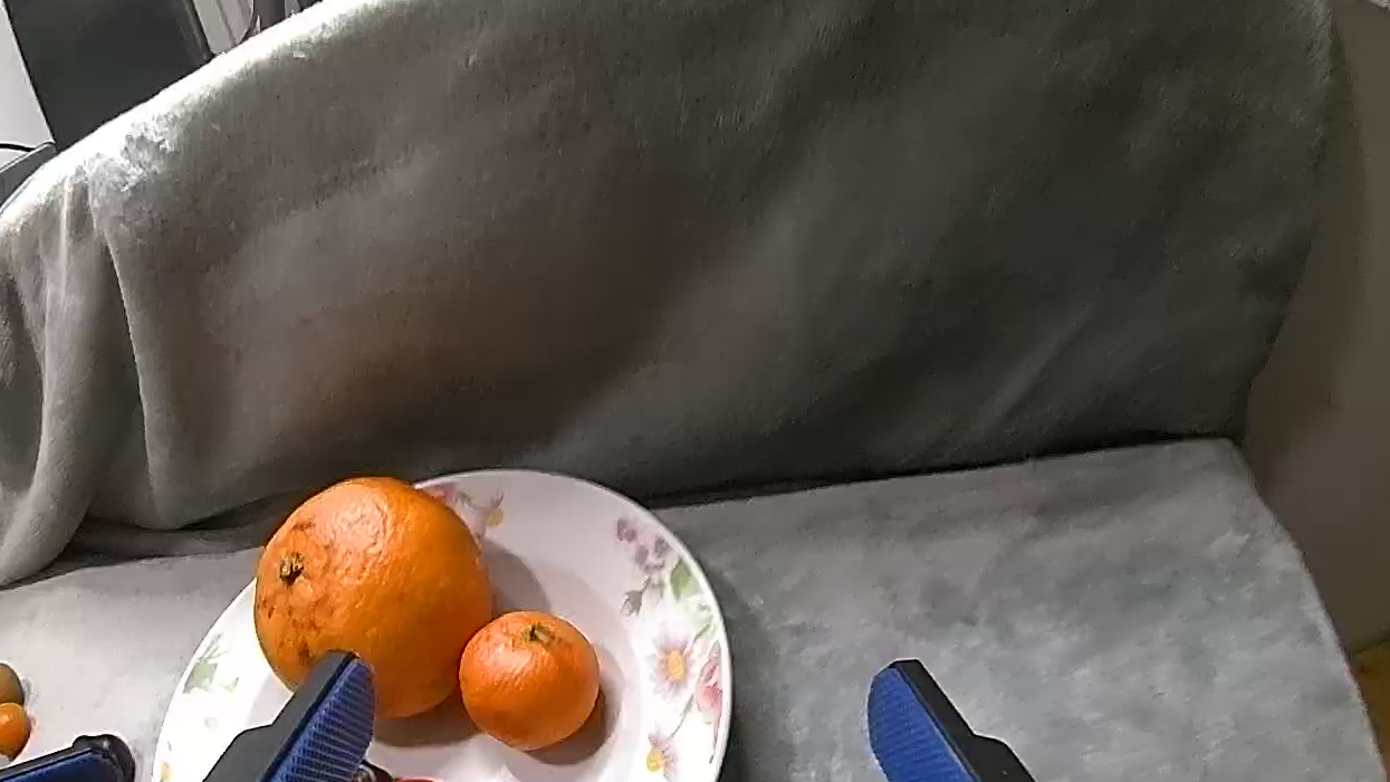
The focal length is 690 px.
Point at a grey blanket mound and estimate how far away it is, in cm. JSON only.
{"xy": [892, 172], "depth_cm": 16.1}
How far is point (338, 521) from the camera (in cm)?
17.7
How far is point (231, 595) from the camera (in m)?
0.269
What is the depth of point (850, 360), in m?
0.200
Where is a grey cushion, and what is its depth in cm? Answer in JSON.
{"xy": [1122, 617], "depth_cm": 15.8}
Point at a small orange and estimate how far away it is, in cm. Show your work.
Position in the image: (527, 667)
Endpoints: (460, 680), (598, 680)
Apparent span = 598 - 460 = 138 px
Physical span ~ 3.6 cm
Distance from the camera = focal length * physical span / apparent span = 690 * 3.6 / 138 = 18.0 cm
